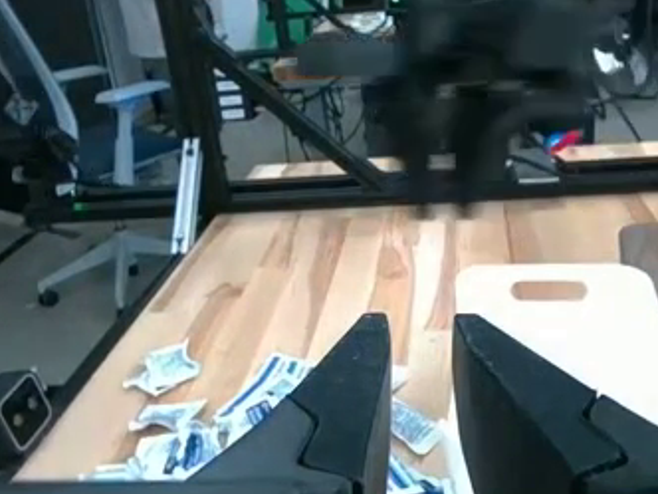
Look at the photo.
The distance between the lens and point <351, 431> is 67 mm.
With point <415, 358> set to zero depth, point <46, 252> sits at 2338 mm.
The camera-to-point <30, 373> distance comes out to 492 mm.
